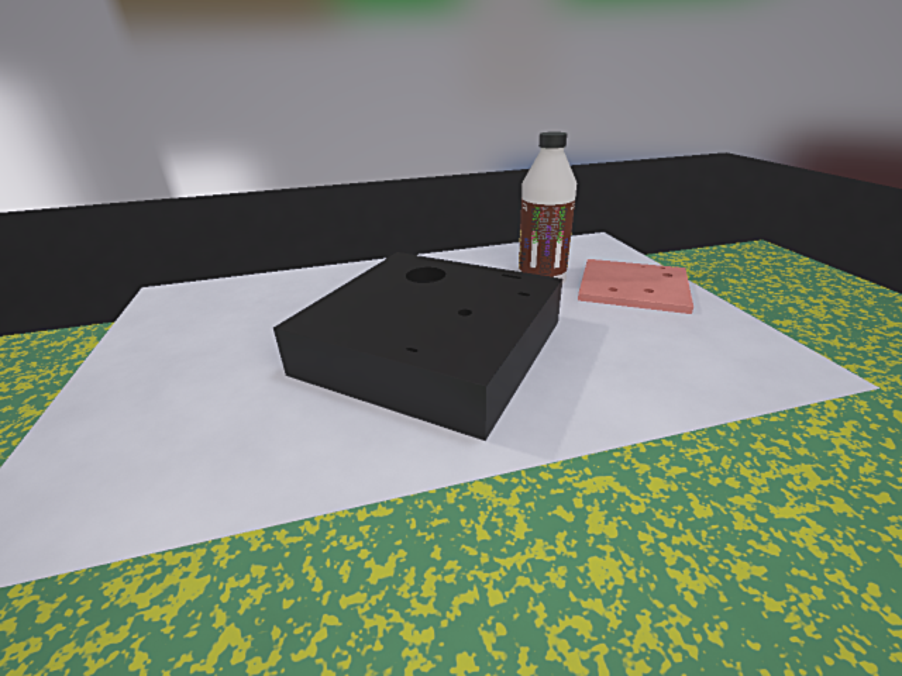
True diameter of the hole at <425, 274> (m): 0.042
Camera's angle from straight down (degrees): 59
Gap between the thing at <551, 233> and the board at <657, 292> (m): 0.020
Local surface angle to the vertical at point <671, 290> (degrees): 90
